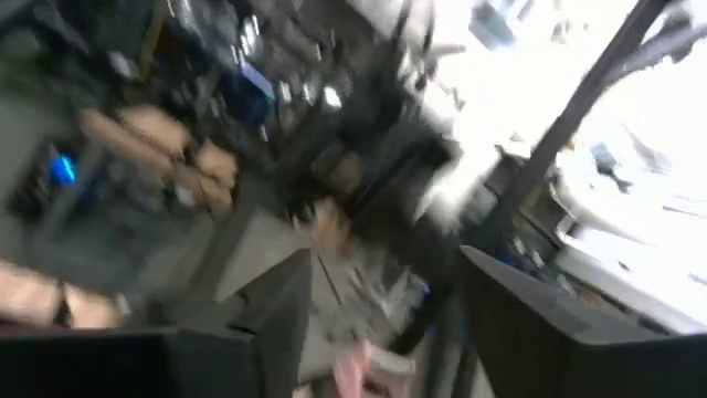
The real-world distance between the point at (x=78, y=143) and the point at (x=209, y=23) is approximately 1.99 metres.
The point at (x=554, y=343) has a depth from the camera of 0.06 metres.
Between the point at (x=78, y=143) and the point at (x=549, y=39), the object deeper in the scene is the point at (x=549, y=39).
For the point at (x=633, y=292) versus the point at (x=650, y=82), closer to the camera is the point at (x=650, y=82).
